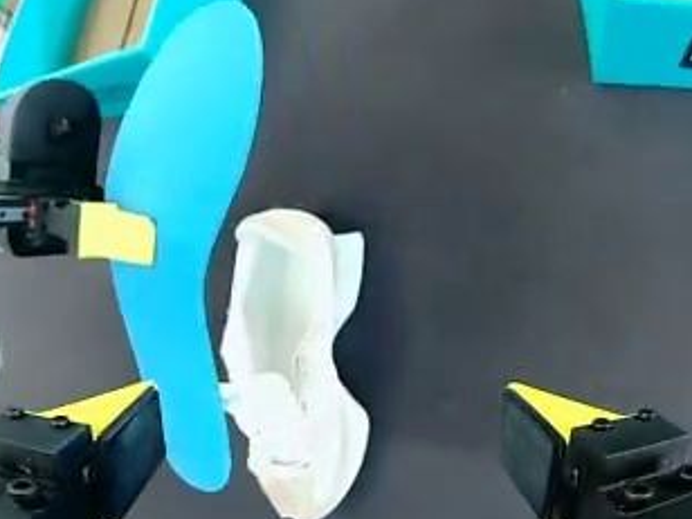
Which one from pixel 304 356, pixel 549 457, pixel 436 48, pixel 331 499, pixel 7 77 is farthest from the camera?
pixel 7 77

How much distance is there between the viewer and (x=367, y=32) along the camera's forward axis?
0.465 metres

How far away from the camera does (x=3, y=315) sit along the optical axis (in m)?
0.675

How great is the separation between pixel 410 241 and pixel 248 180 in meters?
0.192

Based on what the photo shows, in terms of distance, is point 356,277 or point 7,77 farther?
point 7,77

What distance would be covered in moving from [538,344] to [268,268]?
0.783ft

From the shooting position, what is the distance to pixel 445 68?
1.413ft

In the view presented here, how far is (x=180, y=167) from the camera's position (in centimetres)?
20.0

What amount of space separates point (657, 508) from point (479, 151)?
390 mm

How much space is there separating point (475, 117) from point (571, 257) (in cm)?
15.6

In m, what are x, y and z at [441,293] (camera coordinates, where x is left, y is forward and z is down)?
(-0.085, 0.415, 0.031)

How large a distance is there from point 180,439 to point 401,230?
0.274 meters

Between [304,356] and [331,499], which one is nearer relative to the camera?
[304,356]

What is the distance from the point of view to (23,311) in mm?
647

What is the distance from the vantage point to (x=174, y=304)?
0.687 feet

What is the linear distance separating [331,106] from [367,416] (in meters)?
0.311

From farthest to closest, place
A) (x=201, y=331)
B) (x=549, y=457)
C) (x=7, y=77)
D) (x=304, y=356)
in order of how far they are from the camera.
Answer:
1. (x=7, y=77)
2. (x=304, y=356)
3. (x=201, y=331)
4. (x=549, y=457)

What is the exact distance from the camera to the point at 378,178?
44.7 centimetres

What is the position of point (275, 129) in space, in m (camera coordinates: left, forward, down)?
(0.076, 0.494, -0.140)

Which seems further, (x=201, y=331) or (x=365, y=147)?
(x=365, y=147)

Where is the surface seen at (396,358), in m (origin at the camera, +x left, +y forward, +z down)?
(-0.046, 0.425, 0.091)

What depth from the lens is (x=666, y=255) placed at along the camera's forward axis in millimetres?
342

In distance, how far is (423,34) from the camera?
1.448ft
